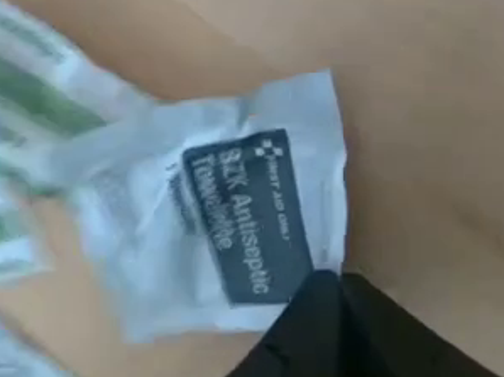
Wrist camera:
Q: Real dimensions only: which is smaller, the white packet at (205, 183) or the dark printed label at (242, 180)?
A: dark printed label
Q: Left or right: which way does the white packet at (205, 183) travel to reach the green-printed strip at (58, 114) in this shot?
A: left
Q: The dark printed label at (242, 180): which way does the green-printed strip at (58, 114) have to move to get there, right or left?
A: right
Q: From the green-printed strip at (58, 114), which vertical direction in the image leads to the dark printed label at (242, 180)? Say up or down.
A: down
